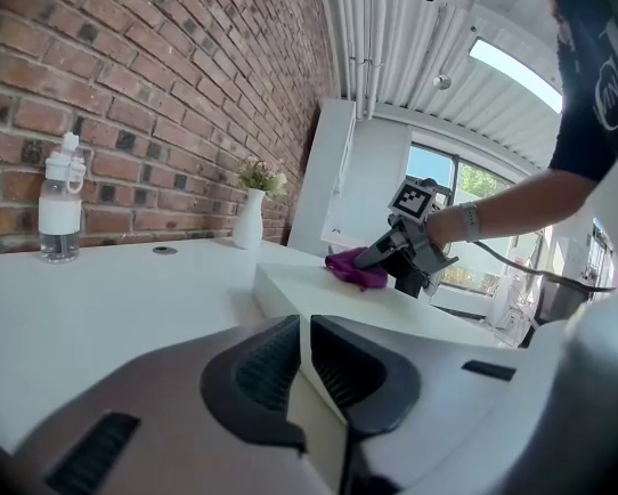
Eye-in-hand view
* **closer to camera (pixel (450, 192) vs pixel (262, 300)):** pixel (262, 300)
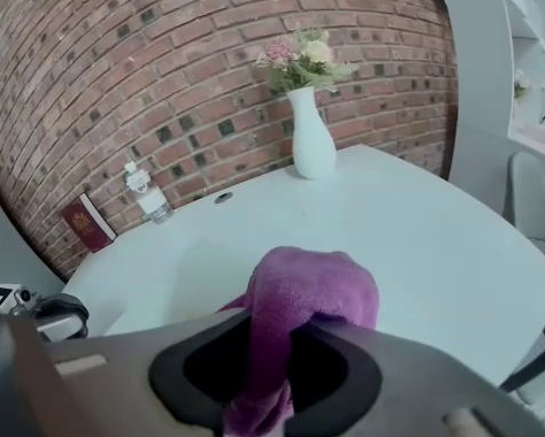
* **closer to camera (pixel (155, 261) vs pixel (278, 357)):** pixel (278, 357)
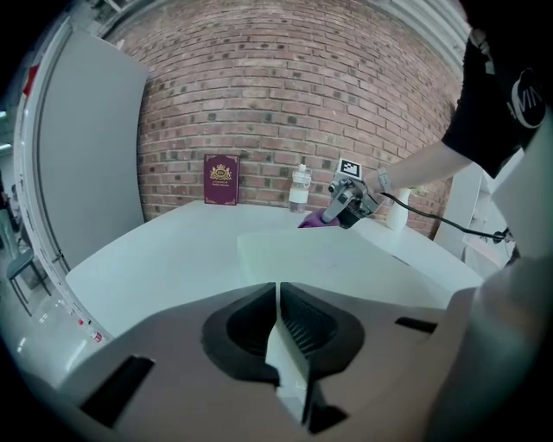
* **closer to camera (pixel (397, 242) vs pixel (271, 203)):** pixel (397, 242)
